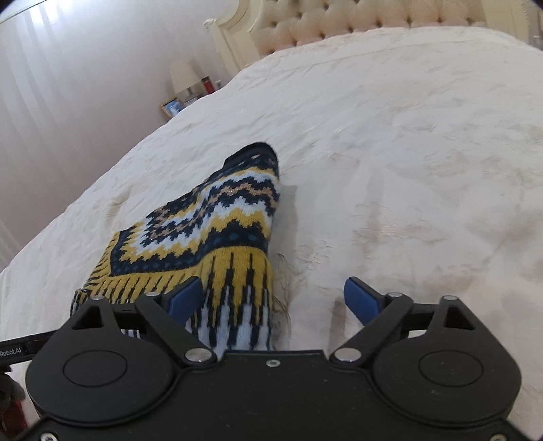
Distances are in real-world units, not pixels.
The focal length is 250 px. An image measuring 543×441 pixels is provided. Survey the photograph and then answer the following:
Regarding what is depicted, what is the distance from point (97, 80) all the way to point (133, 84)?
0.283 meters

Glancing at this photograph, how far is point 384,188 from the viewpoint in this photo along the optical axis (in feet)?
0.701

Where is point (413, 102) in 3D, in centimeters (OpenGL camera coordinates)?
(22.6, 20.0, -33.6)

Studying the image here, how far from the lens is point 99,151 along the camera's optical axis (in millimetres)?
1262

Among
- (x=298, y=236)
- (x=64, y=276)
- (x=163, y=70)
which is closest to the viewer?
(x=298, y=236)

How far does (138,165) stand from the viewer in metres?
0.652

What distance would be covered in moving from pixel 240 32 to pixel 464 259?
5.359 feet

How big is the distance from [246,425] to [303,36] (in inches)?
57.63

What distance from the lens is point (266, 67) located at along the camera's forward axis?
0.985m

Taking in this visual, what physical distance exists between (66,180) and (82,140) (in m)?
0.264

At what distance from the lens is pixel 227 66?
1.394m

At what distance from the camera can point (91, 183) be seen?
124.6cm

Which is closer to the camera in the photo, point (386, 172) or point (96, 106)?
point (386, 172)

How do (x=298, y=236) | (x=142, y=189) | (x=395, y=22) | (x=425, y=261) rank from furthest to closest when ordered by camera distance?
(x=395, y=22) → (x=142, y=189) → (x=298, y=236) → (x=425, y=261)

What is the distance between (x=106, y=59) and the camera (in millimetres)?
1128

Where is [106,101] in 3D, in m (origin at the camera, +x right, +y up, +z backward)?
(-1.088, 0.794, -1.225)

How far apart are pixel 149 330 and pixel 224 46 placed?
1708 mm

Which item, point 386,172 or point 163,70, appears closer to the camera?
point 386,172

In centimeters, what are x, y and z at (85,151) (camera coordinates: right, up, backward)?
(-115.4, 45.0, -118.4)

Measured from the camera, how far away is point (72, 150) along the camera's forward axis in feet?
3.634

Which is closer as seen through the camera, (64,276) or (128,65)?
(64,276)

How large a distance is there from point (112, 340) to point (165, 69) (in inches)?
79.89

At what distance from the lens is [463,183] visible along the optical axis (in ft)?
0.572
